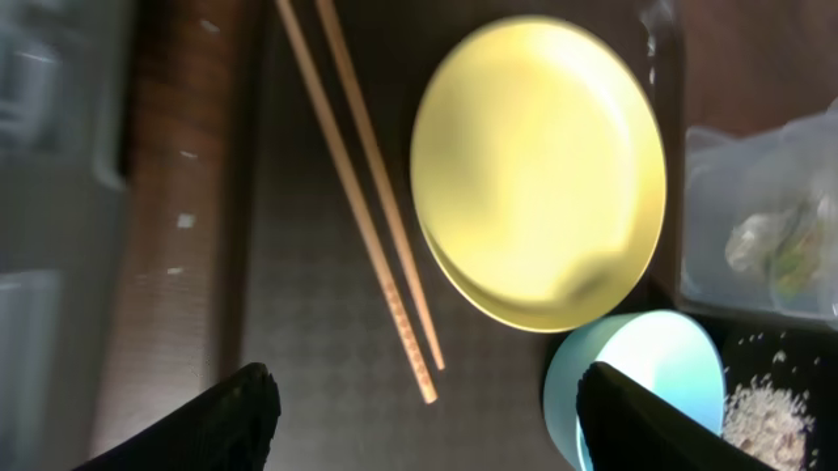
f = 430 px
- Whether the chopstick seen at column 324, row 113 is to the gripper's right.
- no
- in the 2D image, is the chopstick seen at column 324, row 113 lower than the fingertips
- no
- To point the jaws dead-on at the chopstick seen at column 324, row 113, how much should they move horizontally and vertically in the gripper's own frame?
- left: 5.1cm and up: 3.3cm
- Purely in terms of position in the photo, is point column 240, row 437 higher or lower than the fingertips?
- lower
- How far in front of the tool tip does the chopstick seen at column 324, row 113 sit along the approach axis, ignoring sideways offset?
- 15.5cm
